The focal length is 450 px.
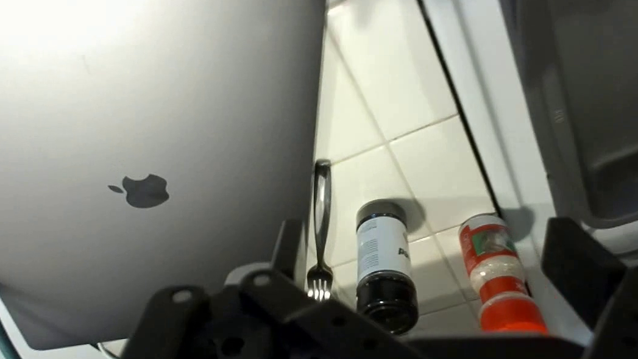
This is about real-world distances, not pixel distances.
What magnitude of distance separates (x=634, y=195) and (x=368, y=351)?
30.5 centimetres

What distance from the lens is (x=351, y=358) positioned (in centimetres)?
8.2

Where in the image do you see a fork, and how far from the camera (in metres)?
(322,213), 0.396 metres

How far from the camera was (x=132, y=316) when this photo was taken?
0.408m

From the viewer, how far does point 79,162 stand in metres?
0.310

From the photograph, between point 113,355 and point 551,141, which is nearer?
point 551,141

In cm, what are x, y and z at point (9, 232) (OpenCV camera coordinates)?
(-22.2, 3.8, 33.4)

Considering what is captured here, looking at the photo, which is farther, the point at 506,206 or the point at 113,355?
the point at 113,355

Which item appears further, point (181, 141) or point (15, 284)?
point (15, 284)

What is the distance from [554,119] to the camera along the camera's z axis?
252mm

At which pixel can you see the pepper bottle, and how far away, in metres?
(383, 250), 0.351 metres

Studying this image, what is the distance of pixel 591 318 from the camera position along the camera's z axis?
0.126 m

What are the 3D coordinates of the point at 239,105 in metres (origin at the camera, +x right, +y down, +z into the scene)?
(-0.053, -0.050, 0.303)

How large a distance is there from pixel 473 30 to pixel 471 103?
0.182 feet

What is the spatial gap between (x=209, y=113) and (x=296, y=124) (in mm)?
61

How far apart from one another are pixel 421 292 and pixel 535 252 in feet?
0.396

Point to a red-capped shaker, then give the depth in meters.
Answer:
[499,274], 0.346 meters

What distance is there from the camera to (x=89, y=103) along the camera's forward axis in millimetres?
286

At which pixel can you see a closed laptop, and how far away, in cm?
[211, 139], 31.6 cm

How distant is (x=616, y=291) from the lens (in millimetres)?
100

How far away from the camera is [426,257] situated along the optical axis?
43.1 cm
